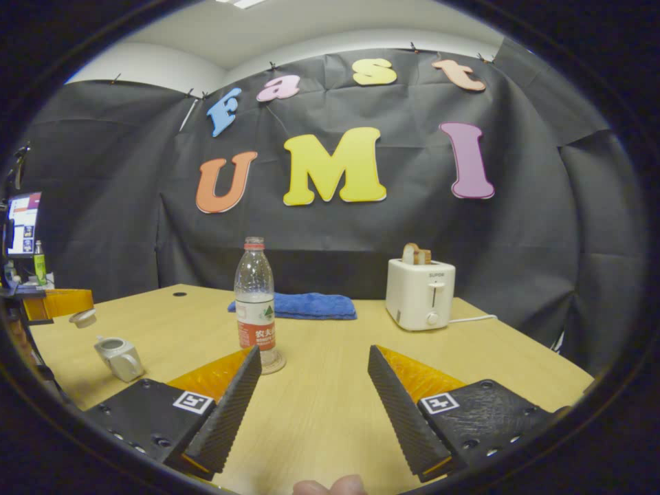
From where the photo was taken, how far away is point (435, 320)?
409 mm

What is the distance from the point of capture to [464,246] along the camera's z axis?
567mm

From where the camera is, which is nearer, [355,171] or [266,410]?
[266,410]

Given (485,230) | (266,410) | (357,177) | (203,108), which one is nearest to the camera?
(266,410)

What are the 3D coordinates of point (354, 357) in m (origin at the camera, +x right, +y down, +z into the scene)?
(0.045, 0.218, 0.339)

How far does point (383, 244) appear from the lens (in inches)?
25.38

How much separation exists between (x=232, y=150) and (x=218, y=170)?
4.80 inches

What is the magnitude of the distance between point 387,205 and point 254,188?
490mm

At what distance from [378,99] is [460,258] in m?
0.728

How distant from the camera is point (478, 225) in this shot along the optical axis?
541 mm

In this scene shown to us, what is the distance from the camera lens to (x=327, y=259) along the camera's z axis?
27.16 inches

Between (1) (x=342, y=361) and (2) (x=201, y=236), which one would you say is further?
(2) (x=201, y=236)

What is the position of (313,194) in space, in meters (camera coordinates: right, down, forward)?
(-0.052, -0.202, 0.714)

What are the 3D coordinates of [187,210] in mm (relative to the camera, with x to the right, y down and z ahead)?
(-651, -198, 845)

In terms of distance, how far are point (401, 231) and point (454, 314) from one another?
311 mm

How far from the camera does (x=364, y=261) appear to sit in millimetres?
669

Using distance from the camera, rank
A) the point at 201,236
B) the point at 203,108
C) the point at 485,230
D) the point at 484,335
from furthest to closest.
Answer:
the point at 203,108, the point at 201,236, the point at 485,230, the point at 484,335

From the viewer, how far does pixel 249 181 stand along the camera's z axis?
0.779m

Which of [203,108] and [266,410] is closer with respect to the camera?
[266,410]

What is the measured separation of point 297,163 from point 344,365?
71.7cm

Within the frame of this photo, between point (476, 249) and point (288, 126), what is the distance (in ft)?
2.814

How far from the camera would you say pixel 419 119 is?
603 mm

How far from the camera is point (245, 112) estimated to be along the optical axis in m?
0.848
